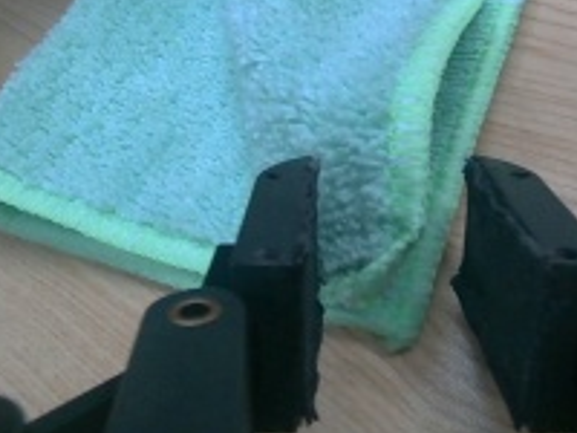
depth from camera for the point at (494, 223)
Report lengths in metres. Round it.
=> It's roughly 0.08 metres from the lens.
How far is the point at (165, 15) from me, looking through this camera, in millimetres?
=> Around 178 millimetres.
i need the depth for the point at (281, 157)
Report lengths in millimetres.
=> It's 119 millimetres away.
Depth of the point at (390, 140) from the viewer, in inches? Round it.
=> Roughly 4 inches.
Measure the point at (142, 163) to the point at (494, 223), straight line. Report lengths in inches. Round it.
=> I get 4 inches.
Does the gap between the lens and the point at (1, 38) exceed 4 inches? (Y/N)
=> Y.
